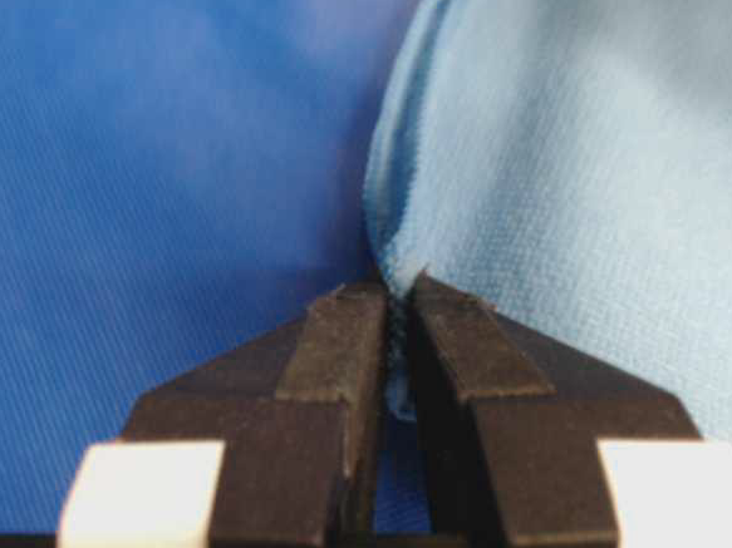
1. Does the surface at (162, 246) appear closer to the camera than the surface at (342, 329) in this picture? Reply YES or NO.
NO
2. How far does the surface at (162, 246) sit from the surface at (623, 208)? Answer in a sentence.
Between the surface at (623, 208) and the surface at (162, 246), the distance is 97 mm.
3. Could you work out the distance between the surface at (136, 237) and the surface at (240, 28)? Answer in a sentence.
In the real scene, the surface at (136, 237) and the surface at (240, 28) are separated by 55 mm, point to point.
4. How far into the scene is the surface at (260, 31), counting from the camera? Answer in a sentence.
The surface at (260, 31) lies at roughly 183 mm from the camera.
